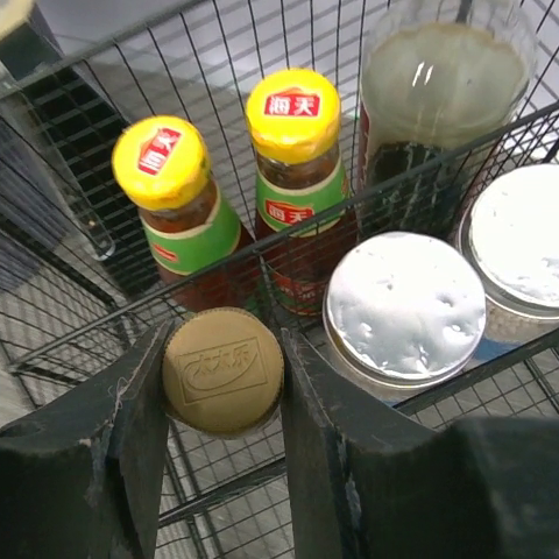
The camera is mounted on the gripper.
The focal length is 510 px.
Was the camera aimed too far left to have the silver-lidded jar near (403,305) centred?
Yes

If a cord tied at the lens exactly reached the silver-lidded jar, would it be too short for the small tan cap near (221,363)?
No

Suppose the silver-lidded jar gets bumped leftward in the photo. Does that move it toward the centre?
Yes

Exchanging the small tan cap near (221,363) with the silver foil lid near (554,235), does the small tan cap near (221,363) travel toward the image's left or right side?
Right

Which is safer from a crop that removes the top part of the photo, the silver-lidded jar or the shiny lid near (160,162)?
The silver-lidded jar

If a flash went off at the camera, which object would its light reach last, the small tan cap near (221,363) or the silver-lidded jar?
The silver-lidded jar

